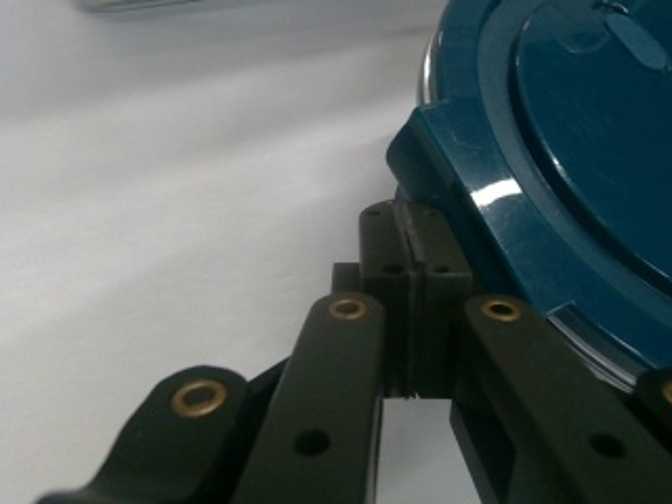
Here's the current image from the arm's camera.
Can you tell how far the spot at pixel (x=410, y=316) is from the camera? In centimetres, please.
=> 8.4 cm
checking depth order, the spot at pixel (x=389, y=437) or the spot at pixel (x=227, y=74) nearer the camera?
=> the spot at pixel (x=389, y=437)
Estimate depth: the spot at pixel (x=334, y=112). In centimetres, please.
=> 17.6 cm
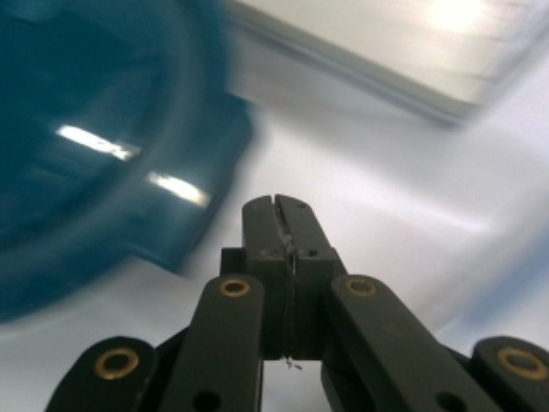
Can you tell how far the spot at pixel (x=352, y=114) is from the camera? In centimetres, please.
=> 18.5 cm
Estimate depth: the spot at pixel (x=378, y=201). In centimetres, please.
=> 17.1 cm
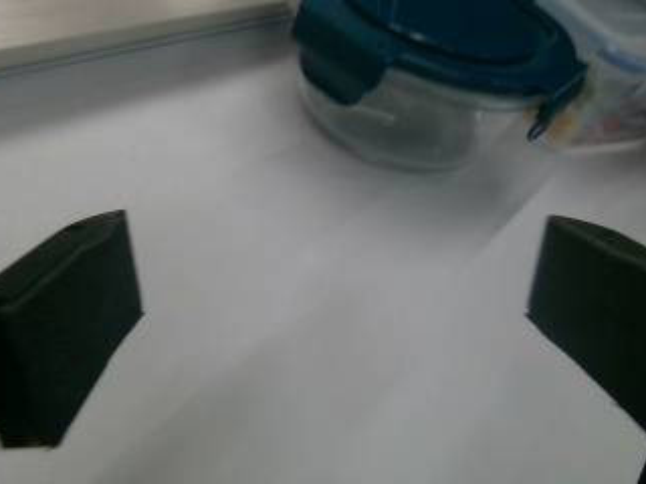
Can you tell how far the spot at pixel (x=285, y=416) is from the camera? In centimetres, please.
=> 13.8 cm
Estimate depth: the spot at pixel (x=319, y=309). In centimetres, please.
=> 16.8 cm
